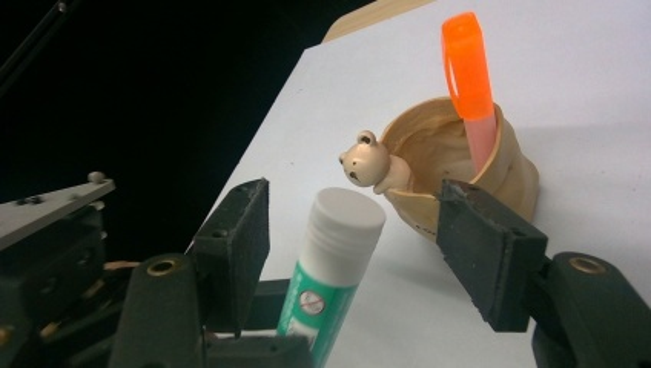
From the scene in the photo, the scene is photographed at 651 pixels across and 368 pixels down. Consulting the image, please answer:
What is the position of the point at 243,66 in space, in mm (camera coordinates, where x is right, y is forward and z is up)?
(-282, 1154, 404)

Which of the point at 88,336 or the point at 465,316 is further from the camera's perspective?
the point at 465,316

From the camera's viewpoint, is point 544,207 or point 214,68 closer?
point 544,207

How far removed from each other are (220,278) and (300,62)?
56.4cm

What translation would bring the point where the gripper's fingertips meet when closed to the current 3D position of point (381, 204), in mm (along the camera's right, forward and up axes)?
(40, 176, -12)

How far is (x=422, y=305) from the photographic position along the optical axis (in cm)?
21.9

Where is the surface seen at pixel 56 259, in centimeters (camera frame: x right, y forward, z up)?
(-11.2, 13.7, -3.2)

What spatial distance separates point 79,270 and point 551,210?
0.819ft

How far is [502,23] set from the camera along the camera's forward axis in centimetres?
29.8

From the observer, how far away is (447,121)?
7.93 inches

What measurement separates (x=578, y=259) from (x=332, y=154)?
0.318 m

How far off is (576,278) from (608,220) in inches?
5.90

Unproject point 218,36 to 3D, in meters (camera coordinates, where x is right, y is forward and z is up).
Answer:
(-0.348, 1.092, 0.484)

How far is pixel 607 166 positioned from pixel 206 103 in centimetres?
108.0

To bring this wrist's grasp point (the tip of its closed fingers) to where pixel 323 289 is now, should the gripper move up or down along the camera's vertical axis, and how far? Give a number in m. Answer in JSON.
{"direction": "down", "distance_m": 0.030}

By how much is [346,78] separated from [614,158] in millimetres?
318

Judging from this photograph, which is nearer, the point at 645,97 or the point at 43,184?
the point at 645,97

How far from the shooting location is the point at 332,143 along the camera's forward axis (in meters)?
0.390

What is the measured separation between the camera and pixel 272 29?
121.8cm

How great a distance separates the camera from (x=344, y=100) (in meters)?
0.421

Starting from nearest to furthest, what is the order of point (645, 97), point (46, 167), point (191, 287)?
point (191, 287) < point (645, 97) < point (46, 167)

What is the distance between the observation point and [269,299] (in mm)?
147

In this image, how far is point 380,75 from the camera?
39.4 cm

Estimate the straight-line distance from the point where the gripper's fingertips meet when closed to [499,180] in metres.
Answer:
0.089

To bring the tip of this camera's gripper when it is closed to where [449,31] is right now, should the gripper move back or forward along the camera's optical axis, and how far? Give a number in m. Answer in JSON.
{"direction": "forward", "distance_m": 0.024}

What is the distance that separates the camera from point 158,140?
101.5cm

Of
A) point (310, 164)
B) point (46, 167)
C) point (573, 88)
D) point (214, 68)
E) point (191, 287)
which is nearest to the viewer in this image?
point (191, 287)
